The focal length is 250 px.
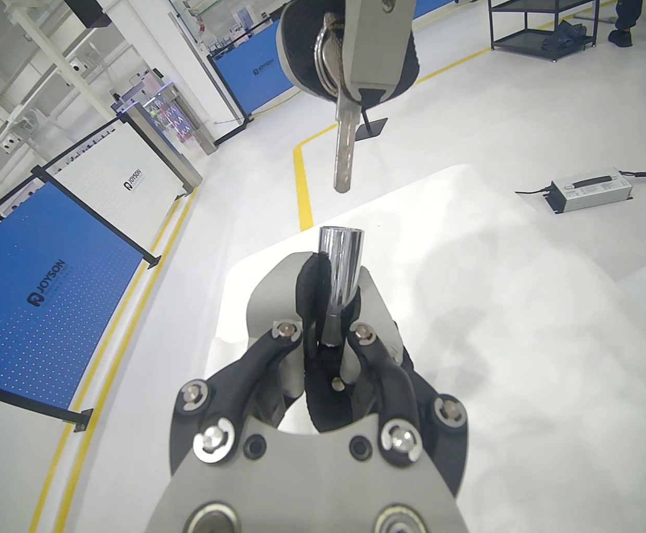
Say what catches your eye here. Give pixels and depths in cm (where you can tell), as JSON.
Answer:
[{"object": "lock", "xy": [340, 259], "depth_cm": 10.6}, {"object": "key blade", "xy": [345, 150]}]

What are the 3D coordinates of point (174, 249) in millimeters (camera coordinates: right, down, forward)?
(-1548, -180, 2491)

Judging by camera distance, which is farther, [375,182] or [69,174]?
[69,174]

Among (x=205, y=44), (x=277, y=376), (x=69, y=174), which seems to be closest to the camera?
(x=277, y=376)

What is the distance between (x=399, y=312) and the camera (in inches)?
14.48

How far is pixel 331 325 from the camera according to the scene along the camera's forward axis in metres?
0.112

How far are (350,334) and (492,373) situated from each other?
0.271 metres

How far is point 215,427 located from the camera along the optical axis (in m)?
0.061

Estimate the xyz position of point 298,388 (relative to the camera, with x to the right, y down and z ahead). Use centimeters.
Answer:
(-1.0, 4.9, 9.8)

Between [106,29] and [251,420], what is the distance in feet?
19.762

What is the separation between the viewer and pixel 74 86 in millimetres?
3523

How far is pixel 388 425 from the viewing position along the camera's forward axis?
0.063 m

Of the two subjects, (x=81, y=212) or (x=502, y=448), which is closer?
(x=502, y=448)

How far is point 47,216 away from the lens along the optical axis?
1654 mm

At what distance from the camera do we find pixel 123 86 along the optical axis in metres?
3.895

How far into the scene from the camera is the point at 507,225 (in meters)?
0.382

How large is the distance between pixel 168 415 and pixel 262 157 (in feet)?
9.340

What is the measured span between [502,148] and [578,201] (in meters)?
0.615
